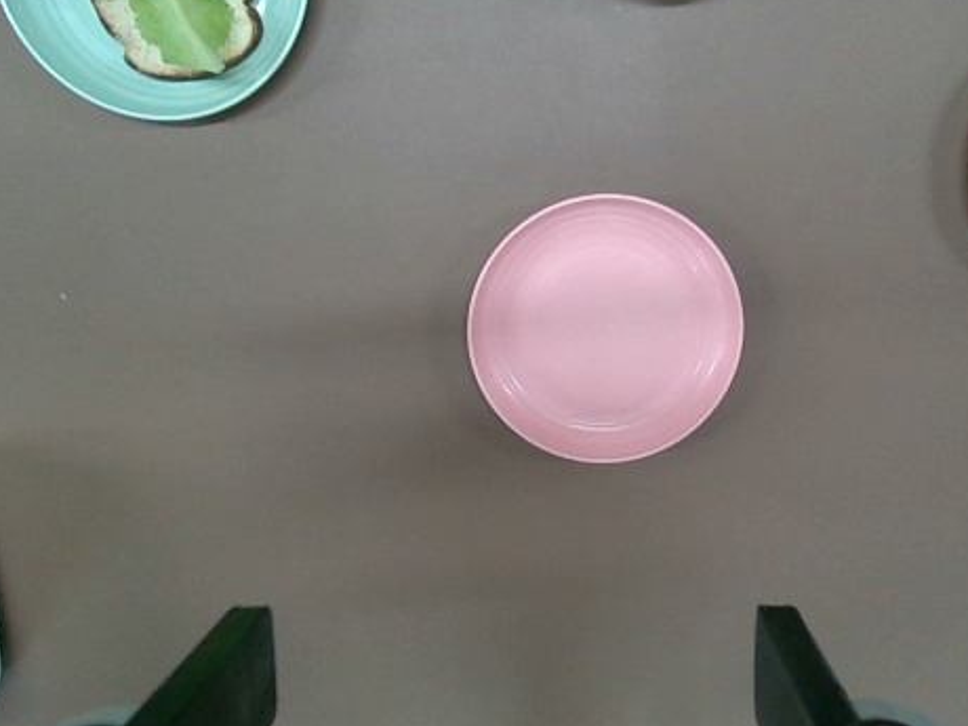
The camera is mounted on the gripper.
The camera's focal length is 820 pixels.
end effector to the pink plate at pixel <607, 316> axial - 17.5 inches
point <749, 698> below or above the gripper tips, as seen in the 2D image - below
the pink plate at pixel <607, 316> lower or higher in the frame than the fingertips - higher
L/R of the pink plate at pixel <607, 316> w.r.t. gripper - right
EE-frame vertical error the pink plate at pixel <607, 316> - 0.9 inches up
